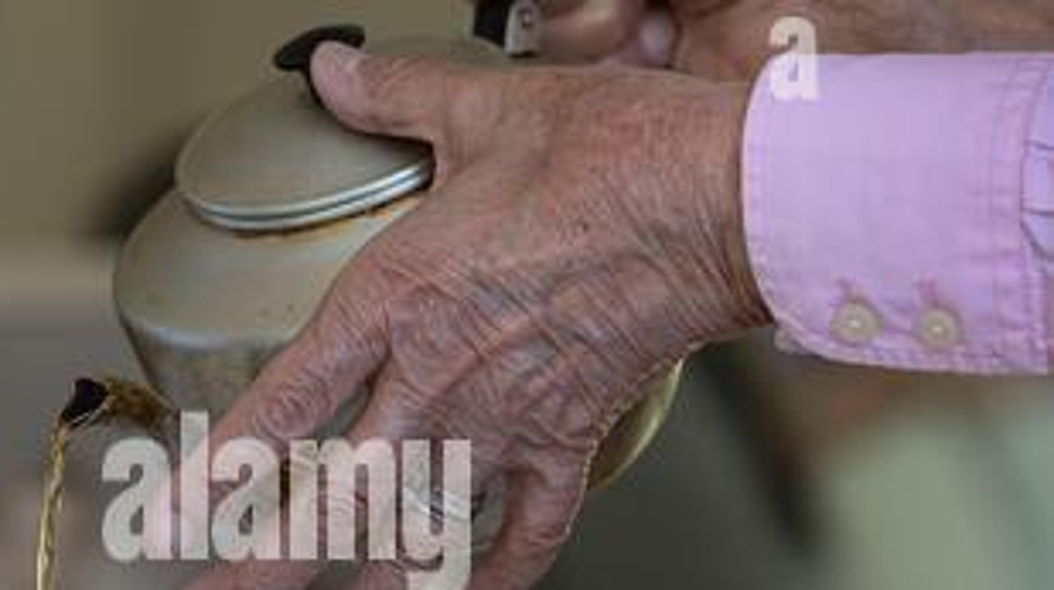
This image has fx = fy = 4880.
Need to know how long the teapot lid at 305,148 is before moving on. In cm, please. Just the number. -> 8.7
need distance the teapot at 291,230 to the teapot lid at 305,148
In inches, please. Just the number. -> 0.9
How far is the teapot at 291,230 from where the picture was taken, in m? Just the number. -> 1.210
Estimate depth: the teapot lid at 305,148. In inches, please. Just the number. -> 47.9
